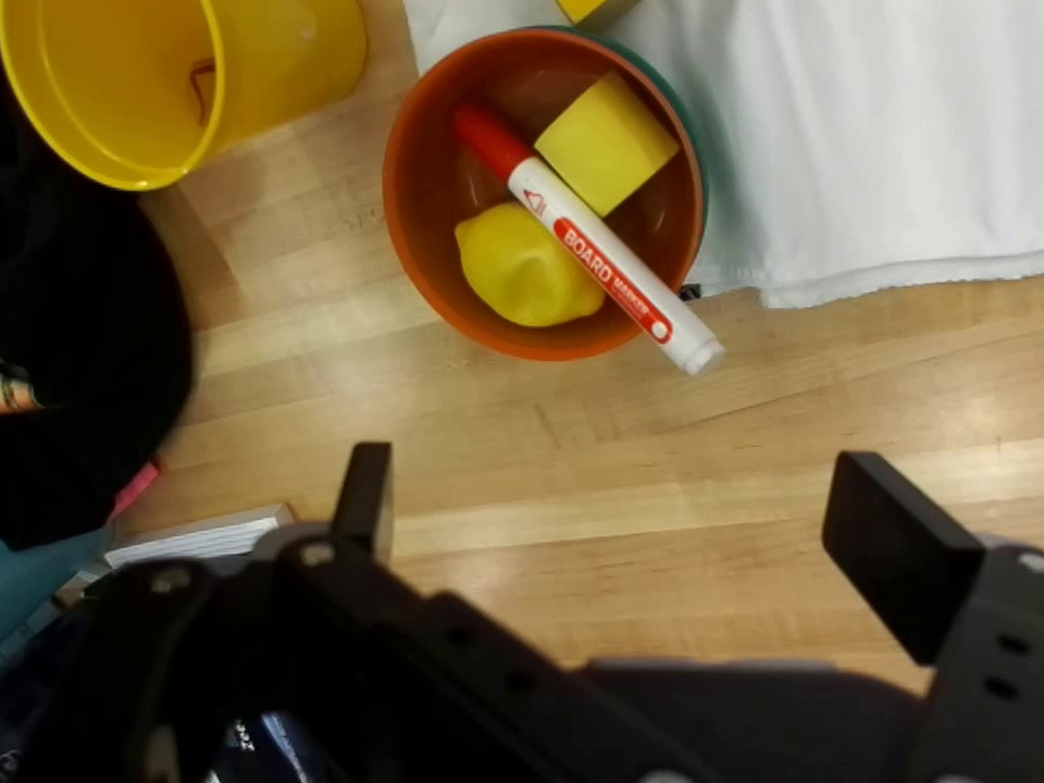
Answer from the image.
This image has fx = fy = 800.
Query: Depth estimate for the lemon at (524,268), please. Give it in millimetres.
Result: 298 mm.
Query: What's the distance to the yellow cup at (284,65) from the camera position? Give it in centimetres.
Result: 28.0 cm.
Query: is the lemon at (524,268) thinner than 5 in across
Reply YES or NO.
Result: YES.
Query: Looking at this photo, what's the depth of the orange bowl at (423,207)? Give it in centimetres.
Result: 31.9 cm.
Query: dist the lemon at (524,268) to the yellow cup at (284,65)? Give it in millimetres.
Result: 111 mm.
